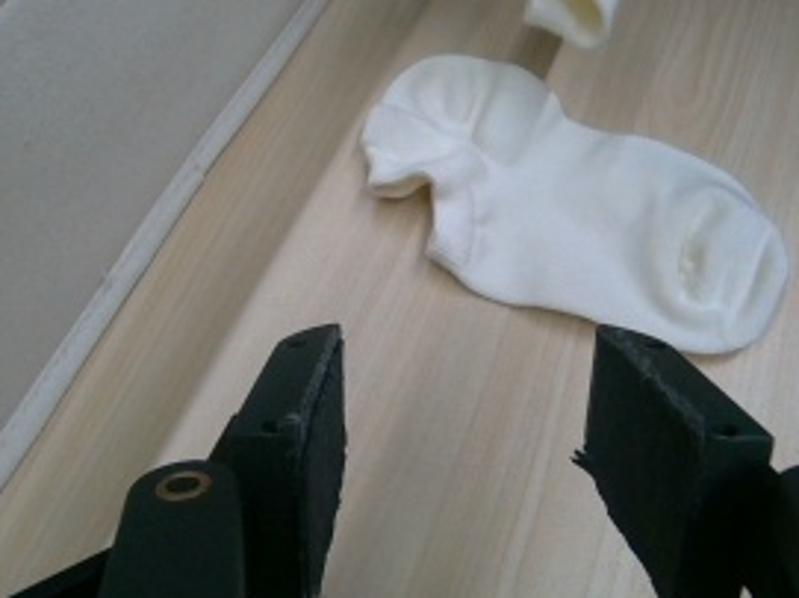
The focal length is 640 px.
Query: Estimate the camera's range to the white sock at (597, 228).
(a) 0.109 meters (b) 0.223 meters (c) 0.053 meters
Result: b
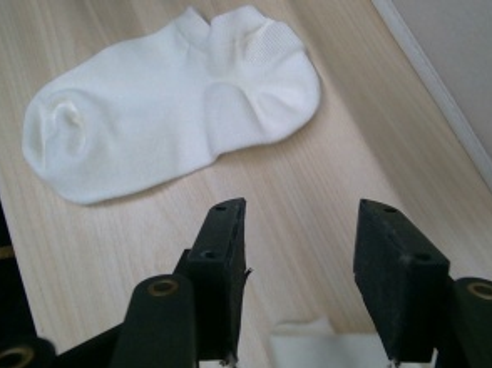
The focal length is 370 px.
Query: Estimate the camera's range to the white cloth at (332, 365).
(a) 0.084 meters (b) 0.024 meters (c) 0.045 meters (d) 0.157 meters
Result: d
